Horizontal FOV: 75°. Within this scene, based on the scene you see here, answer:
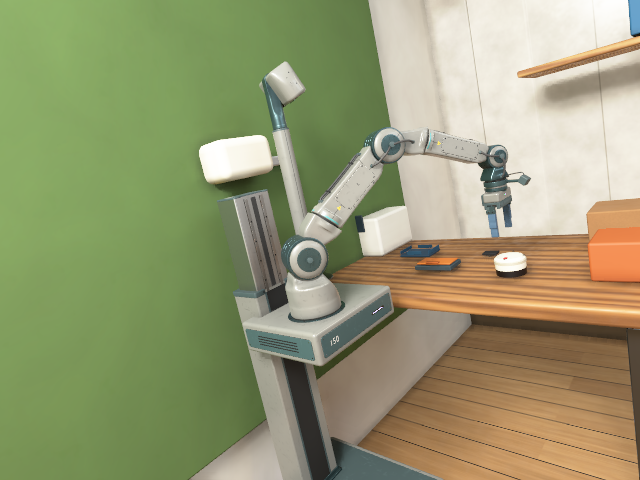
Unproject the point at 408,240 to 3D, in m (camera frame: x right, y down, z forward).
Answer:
(0.430, 0.002, 2.033)

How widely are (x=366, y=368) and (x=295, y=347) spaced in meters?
1.037

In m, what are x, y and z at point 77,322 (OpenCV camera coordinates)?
(-0.616, 0.210, 1.064)

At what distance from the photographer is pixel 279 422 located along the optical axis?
132.8 cm

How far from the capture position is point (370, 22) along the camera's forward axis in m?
2.052

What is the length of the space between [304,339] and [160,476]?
62.5 cm

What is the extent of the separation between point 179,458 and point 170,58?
3.959 feet

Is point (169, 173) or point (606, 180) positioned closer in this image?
point (169, 173)

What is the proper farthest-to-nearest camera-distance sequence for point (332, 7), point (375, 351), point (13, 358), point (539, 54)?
point (539, 54)
point (375, 351)
point (332, 7)
point (13, 358)

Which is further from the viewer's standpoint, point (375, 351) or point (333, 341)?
point (375, 351)

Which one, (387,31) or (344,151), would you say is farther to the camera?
(387,31)

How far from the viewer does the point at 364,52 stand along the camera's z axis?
2007 millimetres

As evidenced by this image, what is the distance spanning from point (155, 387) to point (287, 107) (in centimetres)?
108.5

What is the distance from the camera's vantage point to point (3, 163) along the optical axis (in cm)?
96.4

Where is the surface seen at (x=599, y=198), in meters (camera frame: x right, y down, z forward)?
(1.500, -0.223, 2.247)

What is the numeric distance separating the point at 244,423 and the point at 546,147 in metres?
2.117

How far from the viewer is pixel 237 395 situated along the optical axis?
1.410 metres

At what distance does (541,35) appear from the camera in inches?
87.27

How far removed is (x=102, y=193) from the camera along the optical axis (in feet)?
3.670

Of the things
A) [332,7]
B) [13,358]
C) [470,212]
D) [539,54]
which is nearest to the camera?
[13,358]

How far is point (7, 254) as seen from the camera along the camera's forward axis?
3.160 ft

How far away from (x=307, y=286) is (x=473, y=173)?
1919 millimetres

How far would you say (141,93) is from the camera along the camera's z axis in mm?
1205
